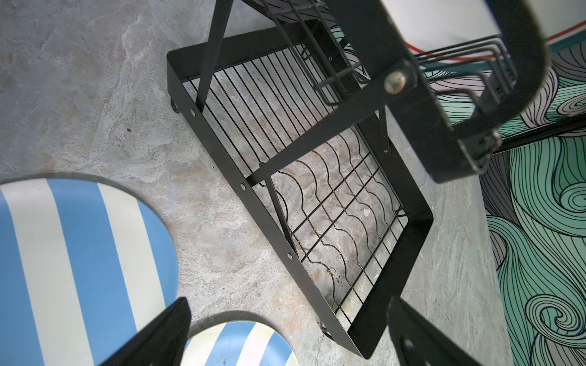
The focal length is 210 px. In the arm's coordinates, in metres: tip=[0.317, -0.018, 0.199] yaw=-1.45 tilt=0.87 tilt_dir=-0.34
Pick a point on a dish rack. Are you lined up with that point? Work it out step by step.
Dish rack: at (281, 94)
Spot straight below the gripper: (217, 270)
Gap right in the image ≈ 0.078 m
Gap up in the image ≈ 0.260 m
Image right, in the arm's axes = (cos(yaw), sin(yaw)) = (cos(-1.45), sin(-1.45)) = (0.121, -0.993)
Image up, in the arm's axes = (-sin(yaw), cos(yaw)) = (0.993, 0.121)
Move = gap right × image right + gap up × image up = 0.078 × (0.121, -0.993) + 0.260 × (0.993, 0.121) = (0.268, -0.046) m
Target = tip + move = (0.317, -0.018) + (0.268, -0.046) = (0.585, -0.064) m
Length of the move = √(0.268² + (-0.046)²) = 0.272 m
Lined up (within 0.02 m)? 0.272 ≥ 0.02, so no
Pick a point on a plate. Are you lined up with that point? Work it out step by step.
Plate: at (235, 343)
Spot straight below the gripper: (217, 270)
Gap right in the image ≈ 0.028 m
Gap up in the image ≈ -0.080 m
Image right, in the arm's axes = (cos(yaw), sin(yaw)) = (cos(-1.45), sin(-1.45)) = (0.121, -0.993)
Image up, in the arm's axes = (-sin(yaw), cos(yaw)) = (0.993, 0.121)
Move = gap right × image right + gap up × image up = 0.028 × (0.121, -0.993) + (-0.080) × (0.993, 0.121) = (-0.076, -0.037) m
Target = tip + move = (0.317, -0.018) + (-0.076, -0.037) = (0.241, -0.055) m
Length of the move = √((-0.076)² + (-0.037)²) = 0.085 m
Lined up (within 0.02 m)? 0.085 ≥ 0.02, so no
